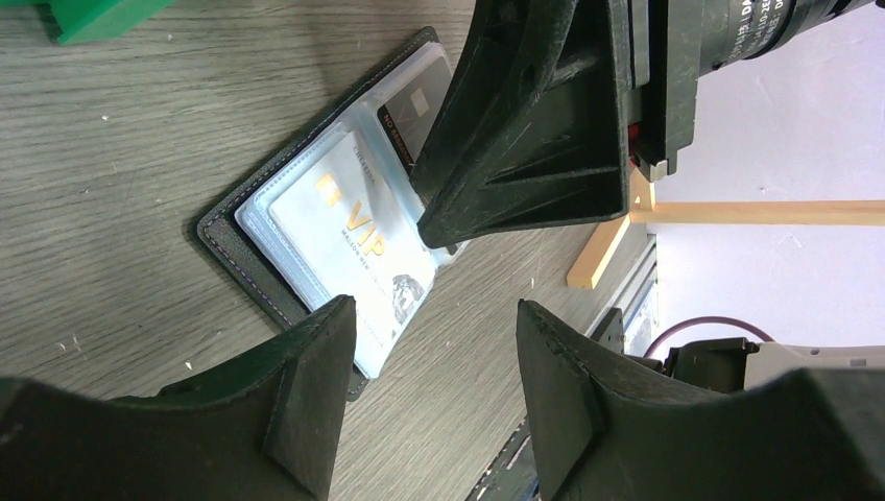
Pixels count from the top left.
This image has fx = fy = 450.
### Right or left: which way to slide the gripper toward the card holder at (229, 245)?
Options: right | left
left

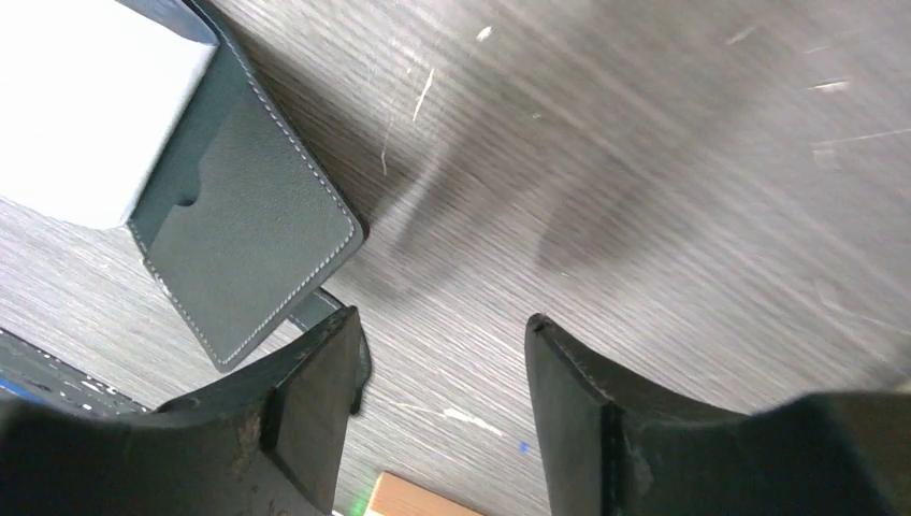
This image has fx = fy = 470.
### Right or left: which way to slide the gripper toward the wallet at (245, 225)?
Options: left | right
left

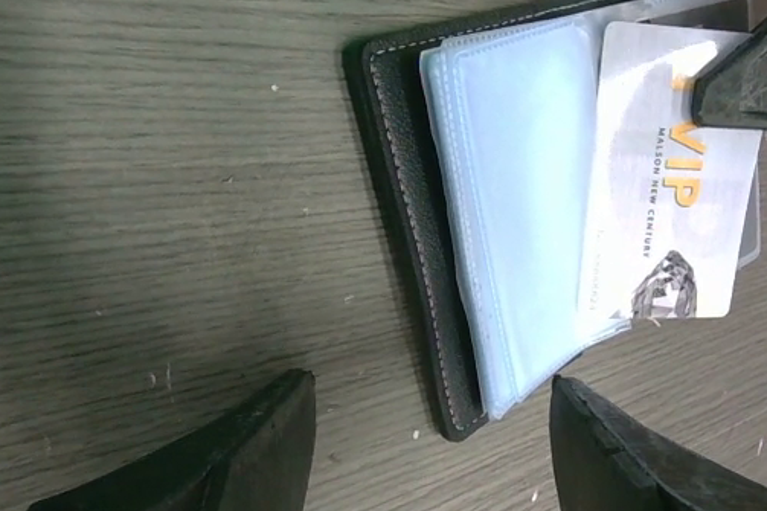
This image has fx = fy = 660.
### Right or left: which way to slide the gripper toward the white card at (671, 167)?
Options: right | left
right

